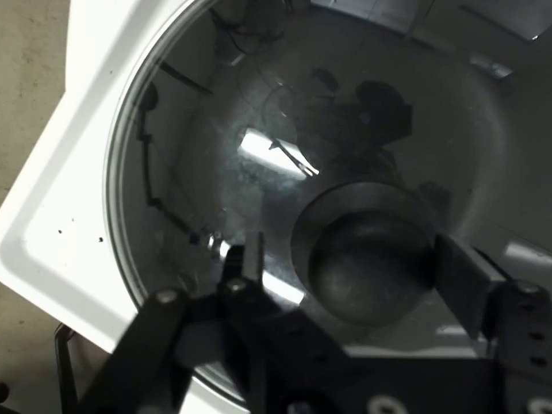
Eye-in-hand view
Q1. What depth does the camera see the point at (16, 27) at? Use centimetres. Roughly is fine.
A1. 106 centimetres

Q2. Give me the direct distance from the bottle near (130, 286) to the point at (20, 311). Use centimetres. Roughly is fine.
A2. can't see any bottle

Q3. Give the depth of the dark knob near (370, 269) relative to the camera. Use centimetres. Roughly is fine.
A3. 16 centimetres

